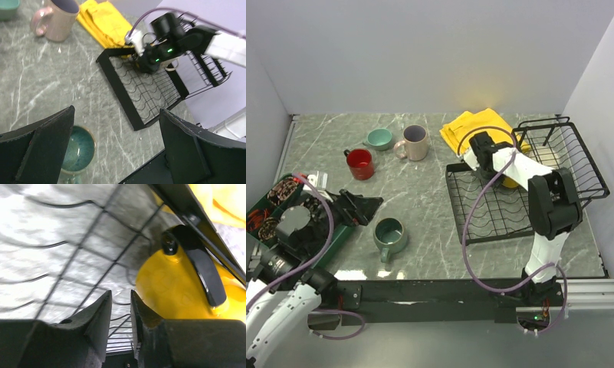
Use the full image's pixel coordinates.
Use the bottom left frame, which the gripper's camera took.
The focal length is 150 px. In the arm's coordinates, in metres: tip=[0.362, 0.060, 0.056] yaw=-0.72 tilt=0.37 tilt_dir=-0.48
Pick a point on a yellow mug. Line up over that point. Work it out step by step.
Yellow mug: at (169, 295)
Where the gripper would land: (108, 267)
Error right in the image ~ 0.034 m
Error up in the image ~ 0.018 m (measured in the arm's xy plane; from this camera angle, the point appears below the landing spot)
Image right, in the arm's axes = (cos(yaw), sin(yaw)) = (cos(-0.72), sin(-0.72)) = (0.752, -0.659)
Image up, in the arm's axes = (-sin(yaw), cos(yaw)) = (0.659, 0.752)
Move = error right * image right + error up * image up = 0.034 * (0.752, -0.659) + 0.018 * (0.659, 0.752) = (0.037, -0.009) m
Target = tip + move = (0.362, 0.060) + (0.037, -0.009) = (0.399, 0.051) m
Distance to move = sqrt(0.037**2 + (-0.009)**2) = 0.038 m
Lined up before the move (within 0.02 m)? 0.038 >= 0.02, so no
